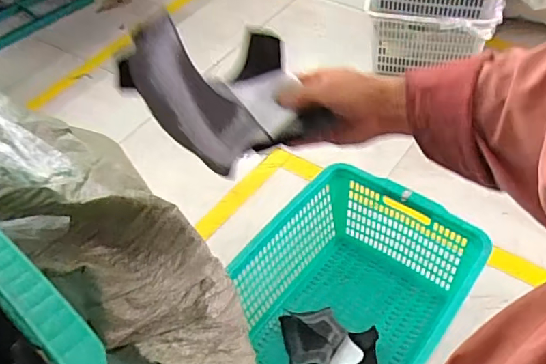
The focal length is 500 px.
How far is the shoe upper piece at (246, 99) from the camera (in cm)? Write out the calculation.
Edges: (157, 15), (285, 143)
Physical size: about 16.7 cm
Size in pixels = sqrt((285 - 157)^2 + (143 - 15)^2) = 181 px
Depth = focal length * physical size / size in pixels = 500 * 16.7 / 181 = 46.1 cm
